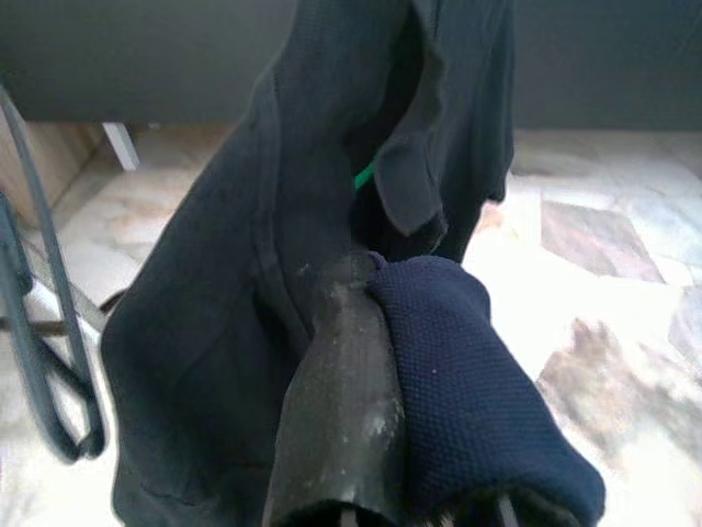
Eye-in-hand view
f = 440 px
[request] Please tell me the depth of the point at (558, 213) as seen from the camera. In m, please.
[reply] approx. 1.202 m
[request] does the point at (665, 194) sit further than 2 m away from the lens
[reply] nope
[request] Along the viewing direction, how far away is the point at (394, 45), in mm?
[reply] approx. 133 mm
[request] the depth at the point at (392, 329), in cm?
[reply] approx. 6.7 cm
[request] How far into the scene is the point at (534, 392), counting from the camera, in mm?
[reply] approx. 66 mm
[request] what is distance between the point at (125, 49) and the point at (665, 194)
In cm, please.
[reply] approx. 142.1 cm
